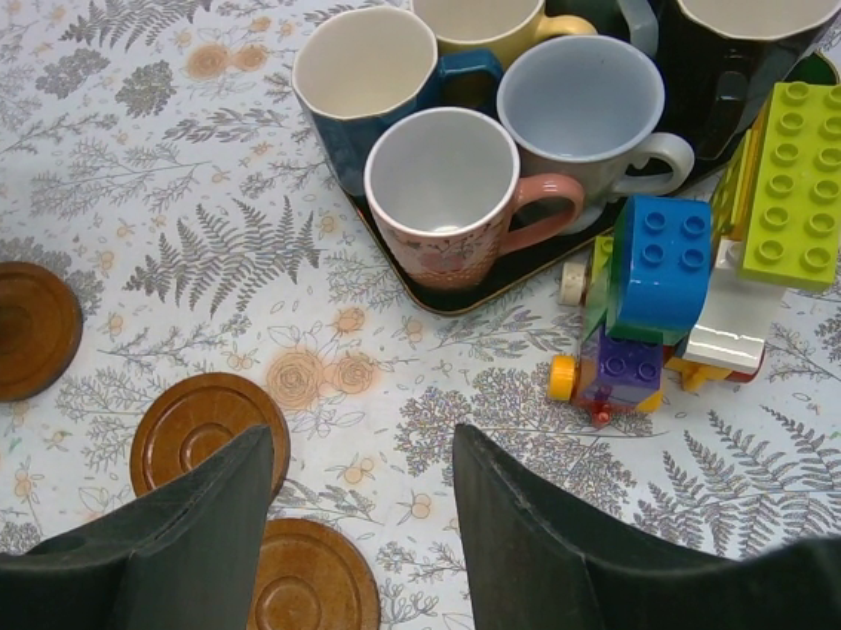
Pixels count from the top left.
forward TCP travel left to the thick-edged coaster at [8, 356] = 19.7 centimetres
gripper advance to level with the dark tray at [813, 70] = 30.8 centimetres
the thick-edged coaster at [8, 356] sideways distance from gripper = left: 26.7 centimetres
